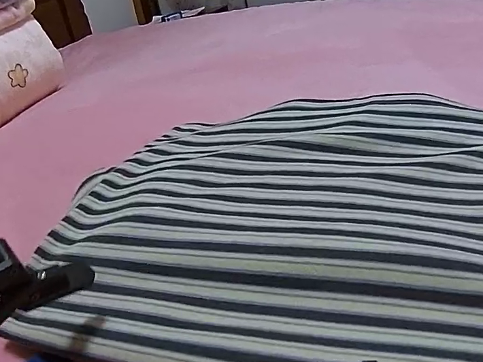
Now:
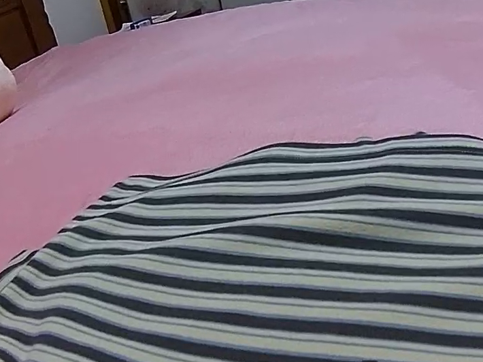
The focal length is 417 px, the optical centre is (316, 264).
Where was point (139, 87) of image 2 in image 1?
[178, 68]
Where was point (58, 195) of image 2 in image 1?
[120, 138]
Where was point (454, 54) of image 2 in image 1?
[441, 47]
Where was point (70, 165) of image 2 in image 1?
[127, 120]
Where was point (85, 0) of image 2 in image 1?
out of view
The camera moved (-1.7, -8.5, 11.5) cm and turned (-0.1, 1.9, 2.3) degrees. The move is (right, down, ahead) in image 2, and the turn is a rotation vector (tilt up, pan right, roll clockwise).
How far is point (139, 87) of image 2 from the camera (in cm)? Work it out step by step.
Same point in image 1: (178, 68)
Lens distortion: too large to triangulate
Estimated depth ≈ 61.9 cm
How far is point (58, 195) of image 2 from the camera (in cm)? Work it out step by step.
Same point in image 1: (120, 138)
Lens distortion: too large to triangulate
Estimated depth ≈ 36.3 cm
